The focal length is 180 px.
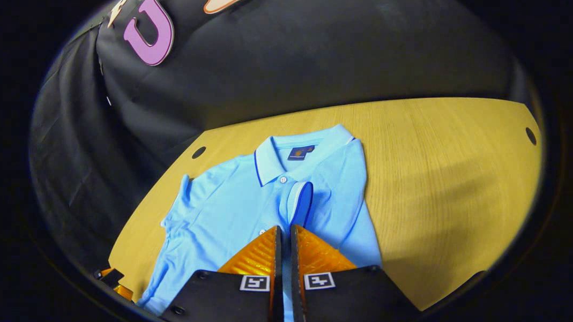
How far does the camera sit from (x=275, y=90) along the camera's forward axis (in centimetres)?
34.7

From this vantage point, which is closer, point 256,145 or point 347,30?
point 347,30

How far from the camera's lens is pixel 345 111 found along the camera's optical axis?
0.323 metres

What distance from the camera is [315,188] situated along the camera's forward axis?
20.5 cm

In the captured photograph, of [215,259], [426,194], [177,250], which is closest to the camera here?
[426,194]

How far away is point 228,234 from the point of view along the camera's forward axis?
0.204m

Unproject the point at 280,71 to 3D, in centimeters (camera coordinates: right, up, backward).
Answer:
(-1.3, 20.3, -30.2)

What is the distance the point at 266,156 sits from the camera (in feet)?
0.954

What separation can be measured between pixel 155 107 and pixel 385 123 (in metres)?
0.675

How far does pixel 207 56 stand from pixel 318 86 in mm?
261

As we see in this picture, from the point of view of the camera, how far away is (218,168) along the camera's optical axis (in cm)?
32.1

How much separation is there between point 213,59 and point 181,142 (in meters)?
0.407

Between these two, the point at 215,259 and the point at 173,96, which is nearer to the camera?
the point at 215,259

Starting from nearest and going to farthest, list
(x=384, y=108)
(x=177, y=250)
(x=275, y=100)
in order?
1. (x=177, y=250)
2. (x=384, y=108)
3. (x=275, y=100)

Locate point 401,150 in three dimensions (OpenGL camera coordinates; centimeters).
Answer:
(16.3, 1.5, -20.5)

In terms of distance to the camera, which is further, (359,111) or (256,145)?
(256,145)

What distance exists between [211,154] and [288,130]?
20.2 centimetres

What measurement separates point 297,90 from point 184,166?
1.211ft

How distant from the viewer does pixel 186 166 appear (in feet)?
1.341

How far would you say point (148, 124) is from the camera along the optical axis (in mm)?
503

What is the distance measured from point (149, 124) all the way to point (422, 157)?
31.91 inches

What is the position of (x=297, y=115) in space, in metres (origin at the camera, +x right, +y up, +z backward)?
(0.025, 0.118, -0.382)

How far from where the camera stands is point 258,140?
14.36 inches
